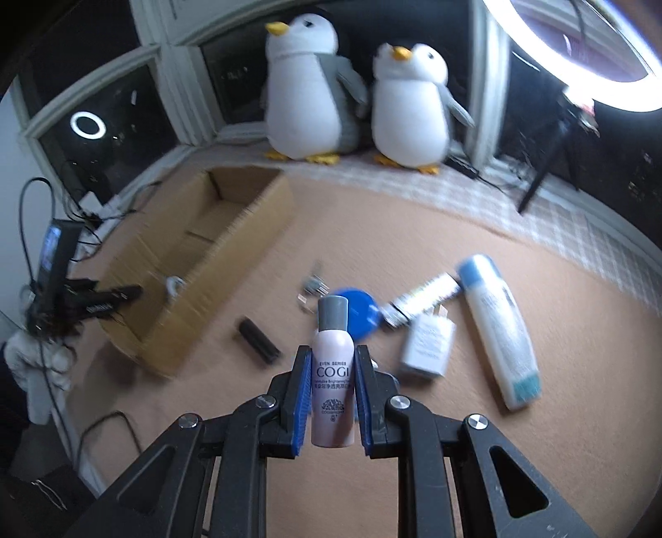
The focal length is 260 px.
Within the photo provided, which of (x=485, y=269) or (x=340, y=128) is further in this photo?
(x=340, y=128)

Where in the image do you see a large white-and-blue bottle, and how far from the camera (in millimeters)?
(499, 331), 179 millimeters

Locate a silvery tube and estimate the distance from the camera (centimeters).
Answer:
(426, 296), 22.4 centimeters

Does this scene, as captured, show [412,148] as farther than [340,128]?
No

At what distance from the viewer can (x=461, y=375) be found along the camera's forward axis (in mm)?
188

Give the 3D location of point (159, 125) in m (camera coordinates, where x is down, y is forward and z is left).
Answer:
(-0.469, 0.497, 0.495)

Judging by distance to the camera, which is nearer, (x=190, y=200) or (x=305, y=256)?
(x=305, y=256)

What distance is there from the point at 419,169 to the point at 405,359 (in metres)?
0.31

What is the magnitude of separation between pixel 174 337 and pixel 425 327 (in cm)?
21.8

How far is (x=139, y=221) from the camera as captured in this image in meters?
0.41

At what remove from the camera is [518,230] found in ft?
0.89

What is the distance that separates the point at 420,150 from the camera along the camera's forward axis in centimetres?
31.9

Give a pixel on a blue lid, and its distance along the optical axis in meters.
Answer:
[362, 311], 0.221 meters

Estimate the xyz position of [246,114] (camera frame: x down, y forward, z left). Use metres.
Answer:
(-0.472, 0.550, 0.233)

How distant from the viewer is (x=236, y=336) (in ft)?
0.78

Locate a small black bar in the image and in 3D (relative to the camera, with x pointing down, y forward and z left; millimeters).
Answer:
[259,336], at (43, 219, 65)

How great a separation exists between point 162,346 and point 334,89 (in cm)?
41.1

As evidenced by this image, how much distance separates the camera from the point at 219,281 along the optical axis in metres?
0.23

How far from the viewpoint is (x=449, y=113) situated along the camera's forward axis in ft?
0.91

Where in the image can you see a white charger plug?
(428, 344)

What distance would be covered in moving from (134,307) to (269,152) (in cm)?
36.9

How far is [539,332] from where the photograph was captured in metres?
0.19
